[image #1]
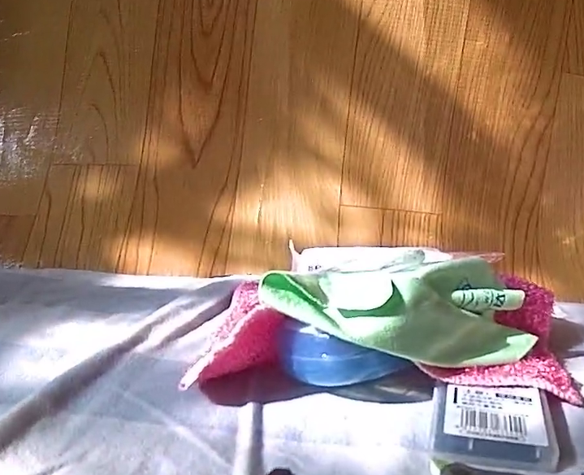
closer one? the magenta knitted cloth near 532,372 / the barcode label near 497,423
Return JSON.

{"value": "barcode label"}

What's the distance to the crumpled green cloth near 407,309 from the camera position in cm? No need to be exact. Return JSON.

{"value_cm": 27}

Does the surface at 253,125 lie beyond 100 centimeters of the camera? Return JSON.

{"value": false}

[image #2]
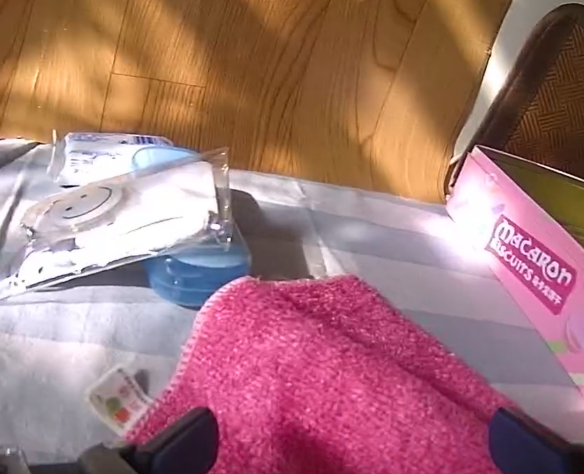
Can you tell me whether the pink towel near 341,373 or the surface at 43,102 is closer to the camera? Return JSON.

{"value": "pink towel near 341,373"}

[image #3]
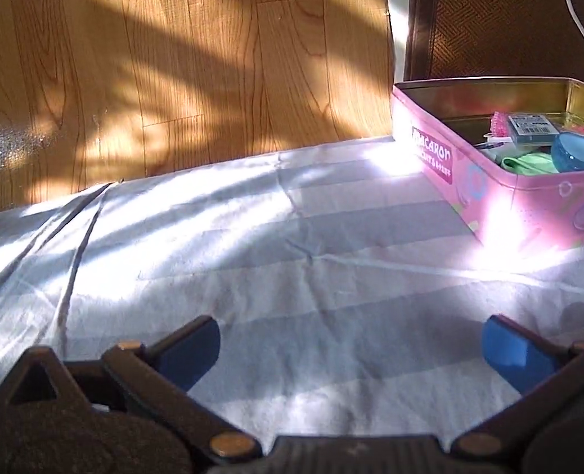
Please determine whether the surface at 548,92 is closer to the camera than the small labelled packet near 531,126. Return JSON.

{"value": false}

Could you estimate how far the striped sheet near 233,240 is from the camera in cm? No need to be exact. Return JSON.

{"value_cm": 36}

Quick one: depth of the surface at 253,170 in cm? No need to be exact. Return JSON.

{"value_cm": 50}

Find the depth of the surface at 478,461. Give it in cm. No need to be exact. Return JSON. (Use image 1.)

{"value_cm": 23}

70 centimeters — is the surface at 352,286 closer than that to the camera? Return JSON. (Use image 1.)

{"value": true}

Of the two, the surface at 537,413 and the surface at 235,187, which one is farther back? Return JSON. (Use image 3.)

{"value": "surface at 235,187"}

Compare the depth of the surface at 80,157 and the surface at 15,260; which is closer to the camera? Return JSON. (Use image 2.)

{"value": "surface at 15,260"}

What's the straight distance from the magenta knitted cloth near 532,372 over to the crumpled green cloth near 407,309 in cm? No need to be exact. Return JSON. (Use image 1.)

{"value_cm": 8}

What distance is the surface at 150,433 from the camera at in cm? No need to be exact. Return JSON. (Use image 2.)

{"value_cm": 18}

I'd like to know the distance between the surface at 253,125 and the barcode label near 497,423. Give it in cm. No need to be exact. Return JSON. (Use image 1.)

{"value_cm": 36}

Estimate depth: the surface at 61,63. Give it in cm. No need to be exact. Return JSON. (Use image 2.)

{"value_cm": 42}

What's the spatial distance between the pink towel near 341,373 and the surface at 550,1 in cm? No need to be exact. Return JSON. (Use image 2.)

{"value_cm": 50}

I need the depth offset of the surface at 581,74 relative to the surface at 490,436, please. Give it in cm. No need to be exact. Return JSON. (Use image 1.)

{"value_cm": 25}

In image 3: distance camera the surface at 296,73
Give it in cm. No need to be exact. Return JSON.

{"value_cm": 55}

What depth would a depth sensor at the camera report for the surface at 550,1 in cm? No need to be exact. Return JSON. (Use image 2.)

{"value_cm": 48}

